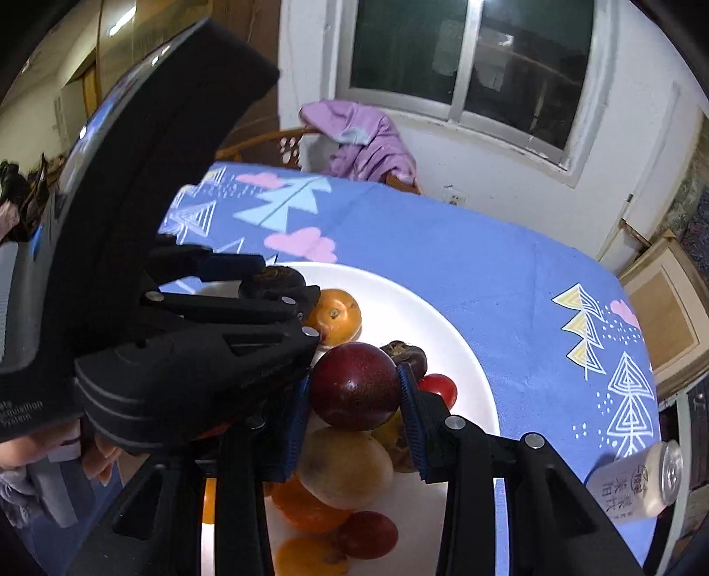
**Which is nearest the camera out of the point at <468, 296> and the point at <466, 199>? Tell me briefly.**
Looks like the point at <468, 296>.

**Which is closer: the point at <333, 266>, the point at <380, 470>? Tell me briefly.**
That would be the point at <380, 470>.

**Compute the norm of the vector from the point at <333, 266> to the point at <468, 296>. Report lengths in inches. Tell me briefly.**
Close to 5.5 in.

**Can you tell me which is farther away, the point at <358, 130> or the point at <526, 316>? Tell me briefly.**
The farther one is the point at <358, 130>.

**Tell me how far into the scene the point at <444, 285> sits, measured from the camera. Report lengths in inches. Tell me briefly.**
Depth: 10.5 in.

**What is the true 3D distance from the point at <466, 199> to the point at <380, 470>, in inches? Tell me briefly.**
Somewhere around 47.1 in.

